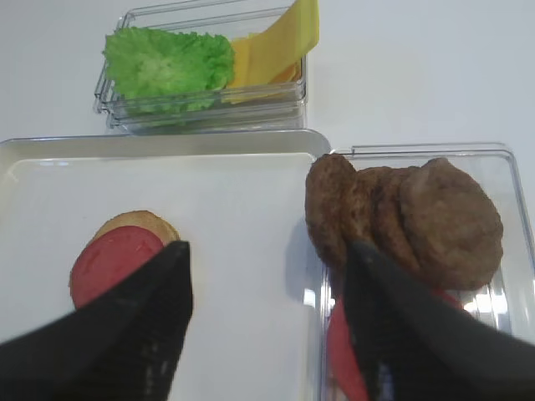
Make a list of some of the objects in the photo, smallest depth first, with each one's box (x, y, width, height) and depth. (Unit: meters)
- red tomato slice: [327, 290, 135, 111]; 0.252 m
- brown burger patty: [372, 167, 48, 107]; 0.269 m
- brown burger patty: [341, 167, 51, 78]; 0.273 m
- brown burger patty: [305, 154, 51, 116]; 0.276 m
- brown burger patty: [400, 158, 103, 132]; 0.276 m
- clear plastic container: [326, 144, 209, 257]; 0.289 m
- white tray: [0, 130, 330, 271]; 0.313 m
- red tomato slice: [70, 226, 94, 82]; 0.336 m
- yellow cheese slice: [270, 63, 27, 21]; 0.364 m
- clear plastic container: [94, 0, 213, 135]; 0.372 m
- yellow cheese slice: [245, 0, 74, 86]; 0.373 m
- green lettuce: [103, 28, 131, 85]; 0.408 m
- yellow cheese slice: [227, 38, 22, 51]; 0.437 m

